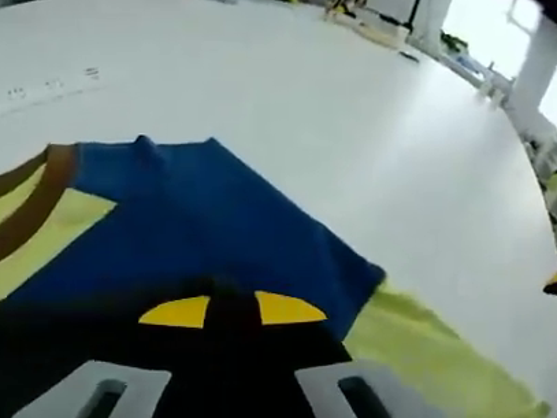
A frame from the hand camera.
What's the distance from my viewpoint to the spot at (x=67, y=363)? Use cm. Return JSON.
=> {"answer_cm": 7.5}
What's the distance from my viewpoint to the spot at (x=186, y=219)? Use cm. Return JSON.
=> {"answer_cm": 14.9}
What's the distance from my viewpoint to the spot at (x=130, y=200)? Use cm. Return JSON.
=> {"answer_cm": 14.5}
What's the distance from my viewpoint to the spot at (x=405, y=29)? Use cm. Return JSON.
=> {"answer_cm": 129.2}
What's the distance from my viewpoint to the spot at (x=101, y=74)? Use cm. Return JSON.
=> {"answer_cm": 23.0}
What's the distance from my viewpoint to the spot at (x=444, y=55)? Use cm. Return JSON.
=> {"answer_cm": 241.6}
